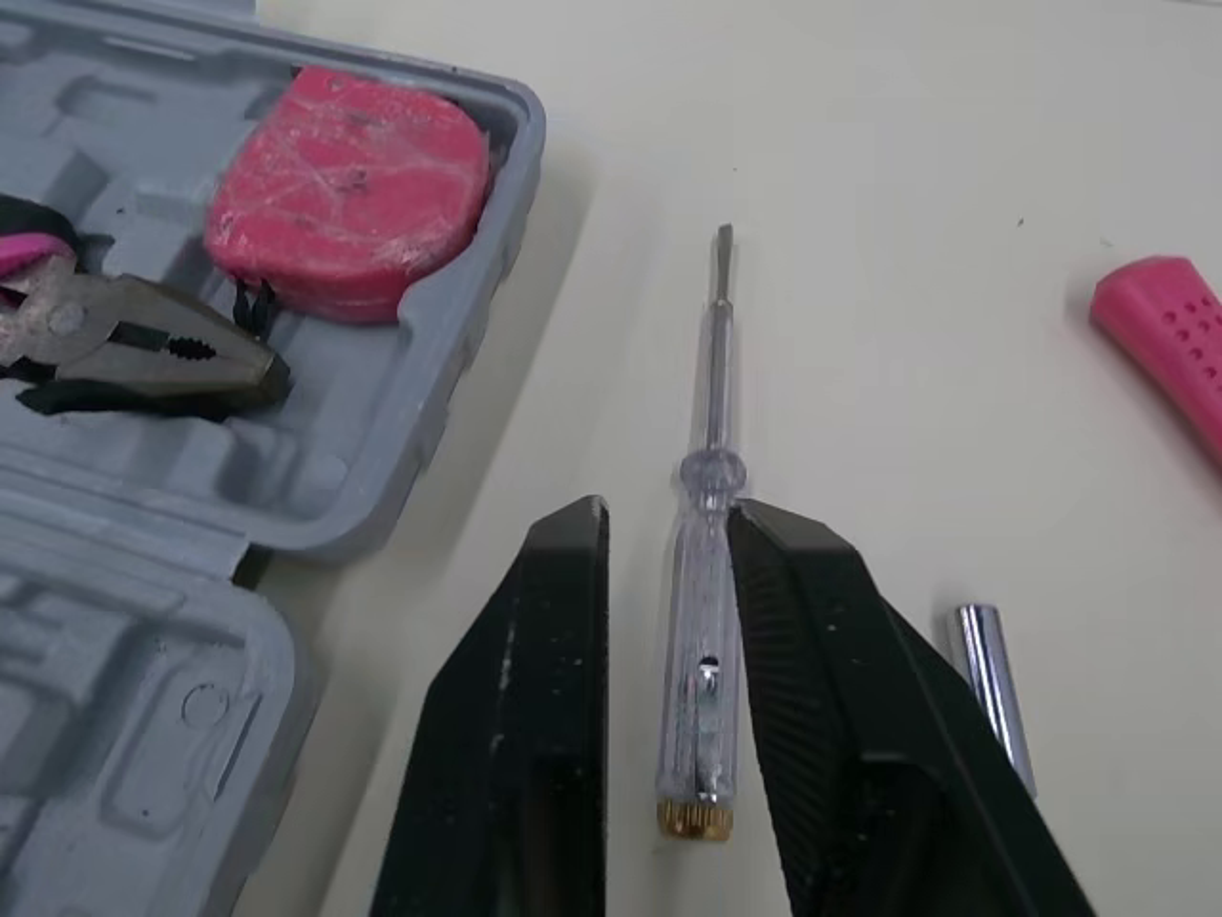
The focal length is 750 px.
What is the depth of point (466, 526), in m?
0.15
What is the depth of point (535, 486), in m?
0.16
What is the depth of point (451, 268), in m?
0.16
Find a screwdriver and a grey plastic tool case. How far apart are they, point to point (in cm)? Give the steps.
Screwdriver: at (697, 759), depth: about 13.6 cm
Grey plastic tool case: at (159, 688), depth: about 13.1 cm
Difference across the image: about 9.7 cm
Depth difference = 13.6 - 13.1 = 0.5 cm
Straight-line distance = sqrt(difference across the image^2 + depth difference^2) = sqrt(9.7^2 + 0.5^2) = 9.7 cm
